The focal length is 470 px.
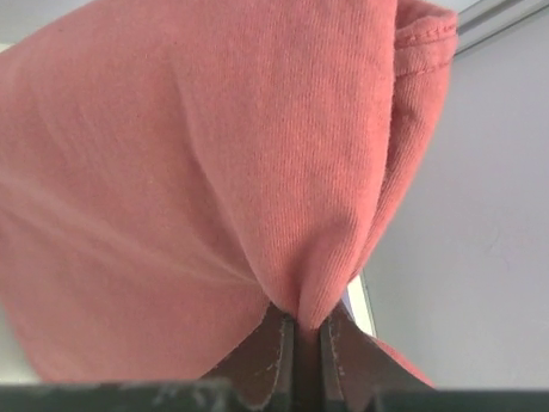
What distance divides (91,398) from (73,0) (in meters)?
0.39

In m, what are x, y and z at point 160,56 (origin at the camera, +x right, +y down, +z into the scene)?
(-0.030, -0.039, 0.127)

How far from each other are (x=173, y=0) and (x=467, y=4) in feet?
1.26

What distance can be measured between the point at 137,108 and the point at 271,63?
0.165ft

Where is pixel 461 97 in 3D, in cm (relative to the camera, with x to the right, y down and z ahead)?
(18.7, -10.9, 45.6)

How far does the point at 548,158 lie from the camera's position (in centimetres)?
39.5

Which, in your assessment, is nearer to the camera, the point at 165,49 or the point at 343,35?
the point at 343,35

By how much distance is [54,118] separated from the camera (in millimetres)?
160

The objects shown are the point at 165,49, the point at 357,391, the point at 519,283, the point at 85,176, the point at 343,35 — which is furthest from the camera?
the point at 519,283

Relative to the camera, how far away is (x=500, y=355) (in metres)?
0.44

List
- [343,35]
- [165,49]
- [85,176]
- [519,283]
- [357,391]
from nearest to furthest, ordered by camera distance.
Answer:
[357,391]
[343,35]
[165,49]
[85,176]
[519,283]

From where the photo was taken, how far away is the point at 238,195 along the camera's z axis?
0.11 metres

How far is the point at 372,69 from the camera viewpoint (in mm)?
99

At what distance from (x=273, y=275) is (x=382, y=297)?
462mm

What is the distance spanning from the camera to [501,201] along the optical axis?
16.90 inches

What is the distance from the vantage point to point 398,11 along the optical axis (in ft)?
0.33

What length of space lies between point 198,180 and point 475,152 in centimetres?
38.6

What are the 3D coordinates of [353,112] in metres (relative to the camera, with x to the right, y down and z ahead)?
(0.017, -0.020, 0.100)

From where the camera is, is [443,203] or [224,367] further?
[443,203]

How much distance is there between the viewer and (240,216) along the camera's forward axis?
0.374ft

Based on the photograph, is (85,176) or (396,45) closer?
(396,45)

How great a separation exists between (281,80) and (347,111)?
0.02 meters

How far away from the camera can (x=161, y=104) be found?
133mm
